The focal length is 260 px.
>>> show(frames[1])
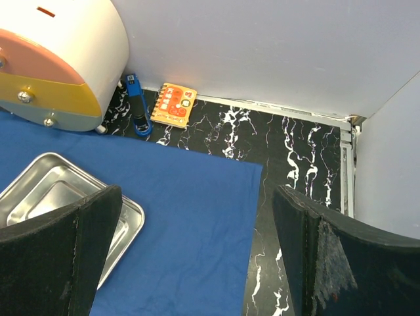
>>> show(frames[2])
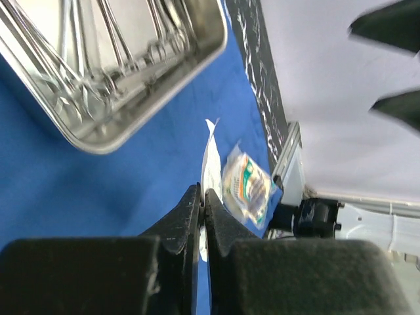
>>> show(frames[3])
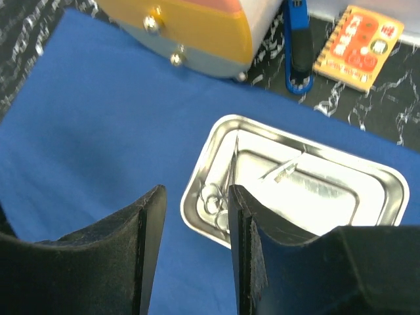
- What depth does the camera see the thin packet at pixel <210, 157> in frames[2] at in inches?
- I'd estimate 5.9 inches.
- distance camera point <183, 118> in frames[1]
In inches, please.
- Maybe 22.3 inches.
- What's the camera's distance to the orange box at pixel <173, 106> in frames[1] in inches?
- 22.7 inches.
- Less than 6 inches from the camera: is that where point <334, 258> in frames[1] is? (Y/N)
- Y
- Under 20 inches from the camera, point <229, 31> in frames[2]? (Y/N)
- Y
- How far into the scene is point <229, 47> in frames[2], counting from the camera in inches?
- About 15.3 inches from the camera.
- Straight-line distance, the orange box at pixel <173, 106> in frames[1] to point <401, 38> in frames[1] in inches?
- Approximately 16.9 inches.
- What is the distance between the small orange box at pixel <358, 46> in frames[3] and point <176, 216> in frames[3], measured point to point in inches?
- That's roughly 13.8 inches.
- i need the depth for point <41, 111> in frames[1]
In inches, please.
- 18.5 inches or so.
